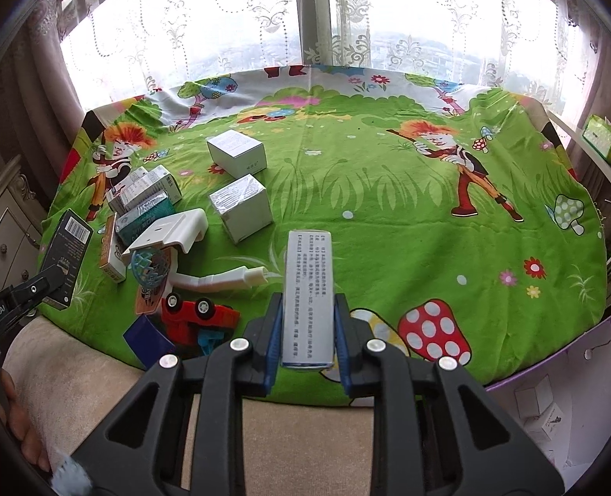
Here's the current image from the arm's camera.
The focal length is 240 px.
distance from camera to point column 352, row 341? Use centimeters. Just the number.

8.4

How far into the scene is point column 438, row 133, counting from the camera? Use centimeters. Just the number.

33.2

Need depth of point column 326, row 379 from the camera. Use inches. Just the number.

5.4

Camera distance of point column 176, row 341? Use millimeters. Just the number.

138

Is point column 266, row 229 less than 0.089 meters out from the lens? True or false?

false

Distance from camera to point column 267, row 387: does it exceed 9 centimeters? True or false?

false

